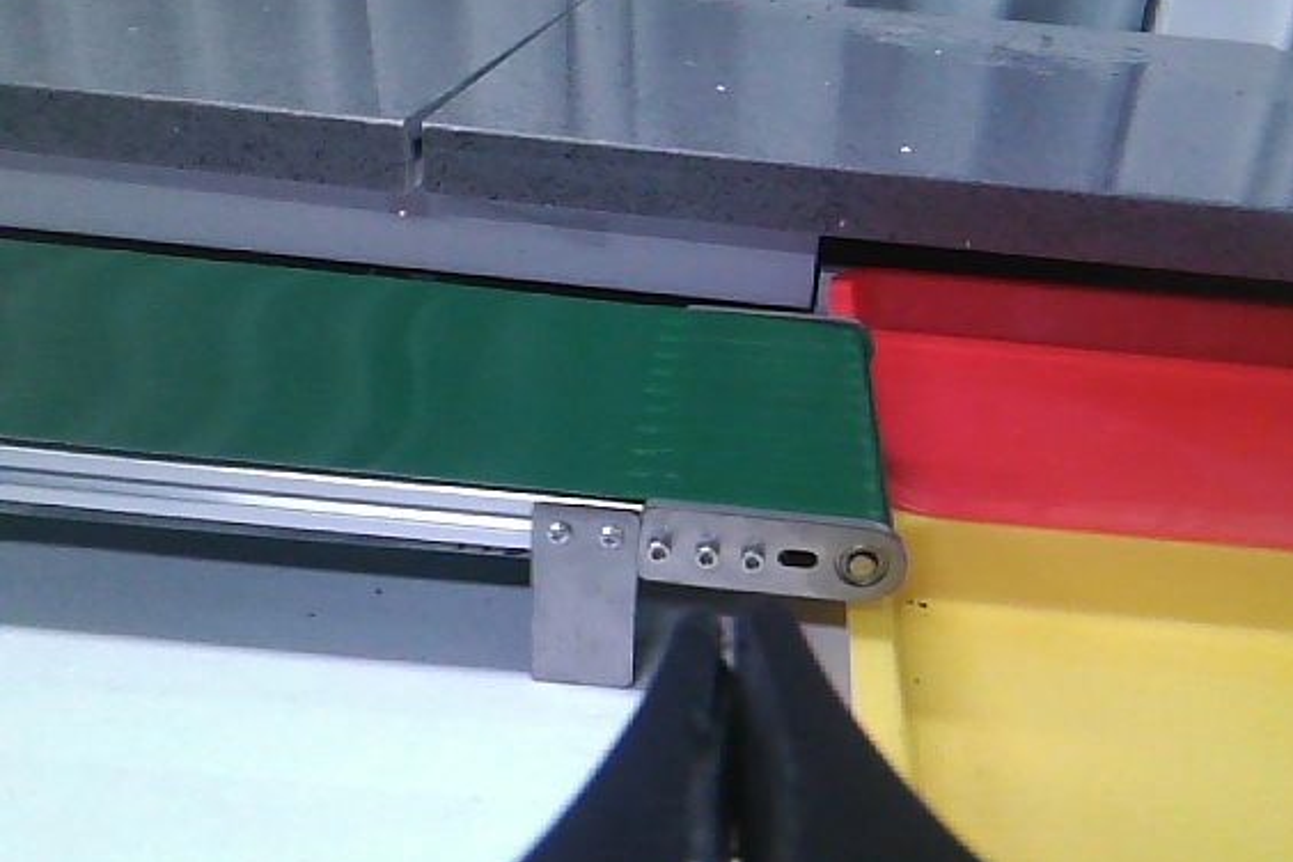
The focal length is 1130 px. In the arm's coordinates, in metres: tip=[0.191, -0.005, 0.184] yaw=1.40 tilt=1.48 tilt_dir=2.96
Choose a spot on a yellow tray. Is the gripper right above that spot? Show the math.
Yellow tray: at (1195, 737)
Where the gripper would land: below the picture
Offset right in the picture ≈ 0.150 m
Offset up in the picture ≈ 0.188 m
Picture right, in the arm's axes = (cos(yaw), sin(yaw)) = (cos(1.40), sin(1.40)) = (0.170, 0.985)
Picture up, in the arm's axes = (-sin(yaw), cos(yaw)) = (-0.985, 0.170)
Move = offset right × picture right + offset up × picture up = 0.150 × (0.170, 0.985) + 0.188 × (-0.985, 0.170) = (-0.160, 0.180) m
Target = tip + move = (0.191, -0.005) + (-0.160, 0.180) = (0.031, 0.175) m
Length of the move = √((-0.160)² + 0.180²) = 0.241 m
Lined up (within 0.02 m)? 0.241 ≥ 0.02, so no
